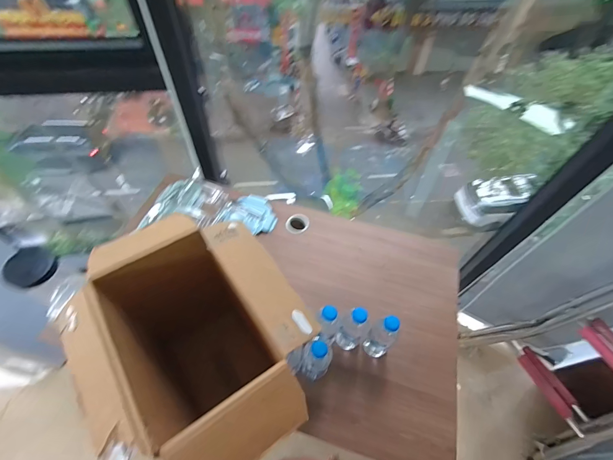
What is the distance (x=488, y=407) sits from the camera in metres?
1.320

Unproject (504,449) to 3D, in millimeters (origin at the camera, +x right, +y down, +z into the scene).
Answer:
(799, 883, 1225)

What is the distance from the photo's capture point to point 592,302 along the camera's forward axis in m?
0.887

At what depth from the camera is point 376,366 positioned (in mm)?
733

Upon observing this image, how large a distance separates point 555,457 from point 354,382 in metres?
0.982

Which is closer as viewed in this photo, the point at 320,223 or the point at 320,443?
the point at 320,223

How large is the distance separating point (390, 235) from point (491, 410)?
966mm

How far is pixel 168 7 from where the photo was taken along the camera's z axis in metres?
0.741

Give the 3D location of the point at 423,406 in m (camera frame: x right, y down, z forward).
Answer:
(0.256, 0.387, 0.669)

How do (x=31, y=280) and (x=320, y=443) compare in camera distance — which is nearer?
(x=31, y=280)

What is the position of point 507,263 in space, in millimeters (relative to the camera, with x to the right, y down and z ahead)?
(767, 126, 1163)

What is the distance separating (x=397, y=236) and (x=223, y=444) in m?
0.802

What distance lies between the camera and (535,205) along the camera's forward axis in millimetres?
1008

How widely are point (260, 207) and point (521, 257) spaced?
3.128ft

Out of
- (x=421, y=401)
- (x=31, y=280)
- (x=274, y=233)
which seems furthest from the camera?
(x=274, y=233)

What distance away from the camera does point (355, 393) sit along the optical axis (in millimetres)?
705

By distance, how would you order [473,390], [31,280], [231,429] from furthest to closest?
[473,390]
[31,280]
[231,429]

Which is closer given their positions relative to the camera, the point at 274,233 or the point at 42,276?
the point at 42,276

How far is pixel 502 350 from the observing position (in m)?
1.346

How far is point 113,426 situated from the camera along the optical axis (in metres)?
0.345

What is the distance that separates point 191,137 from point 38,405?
1233 millimetres

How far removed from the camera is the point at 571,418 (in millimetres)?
1038

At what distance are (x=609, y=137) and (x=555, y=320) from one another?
0.577 metres
